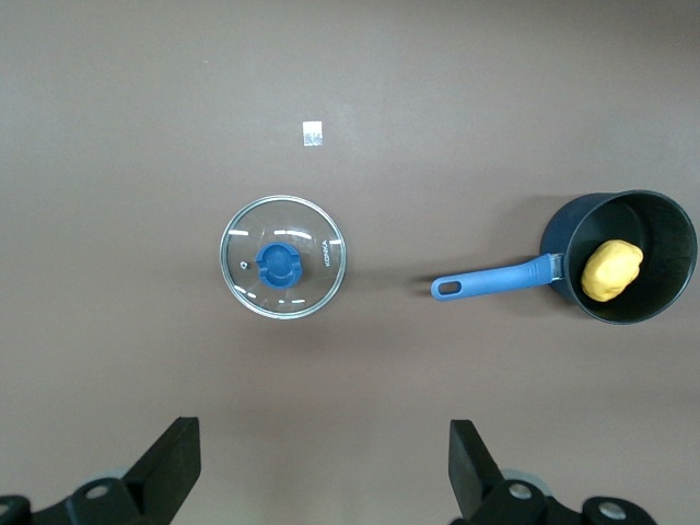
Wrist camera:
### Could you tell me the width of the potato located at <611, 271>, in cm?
Approx. 6.0 centimetres.

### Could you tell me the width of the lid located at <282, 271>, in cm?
Approx. 17.1 centimetres.

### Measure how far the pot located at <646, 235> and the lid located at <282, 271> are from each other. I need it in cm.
Approx. 49.6 centimetres.

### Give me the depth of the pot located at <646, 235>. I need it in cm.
Approx. 57.6 centimetres.

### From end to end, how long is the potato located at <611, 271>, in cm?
Approx. 8.6 centimetres.

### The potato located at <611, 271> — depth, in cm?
Approx. 54.7 centimetres.

